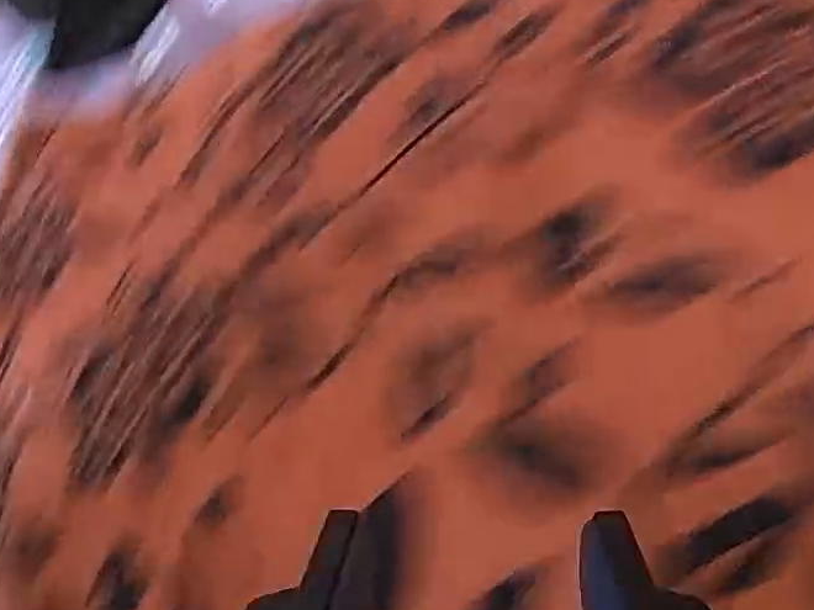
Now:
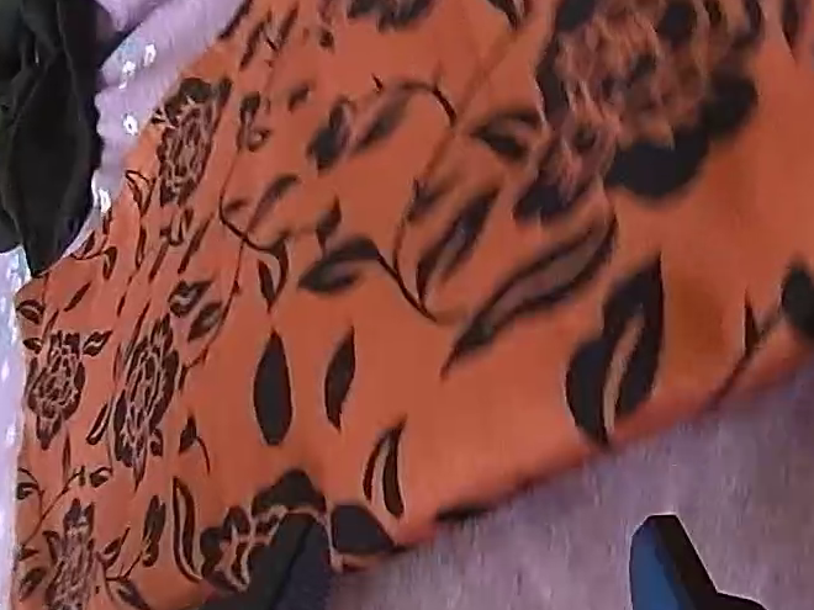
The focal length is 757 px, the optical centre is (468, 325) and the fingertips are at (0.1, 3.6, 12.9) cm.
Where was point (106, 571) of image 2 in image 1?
[18, 554]
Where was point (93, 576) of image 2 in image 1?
out of view
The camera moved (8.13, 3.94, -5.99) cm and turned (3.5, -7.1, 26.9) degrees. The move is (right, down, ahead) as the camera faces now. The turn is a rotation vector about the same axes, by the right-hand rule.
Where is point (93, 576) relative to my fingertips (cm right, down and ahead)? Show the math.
In image 1: out of view, so can't triangulate
Depth by eye ≈ 29.9 cm
Right of the camera ≈ -17.0 cm
Down from the camera ≈ 11.3 cm
Offset = (right, down, depth) - fingertips = (-17.0, 11.3, 29.9) - (0.1, 3.6, 12.9) = (-17.1, 7.7, 17.0) cm
Between the fingers? no
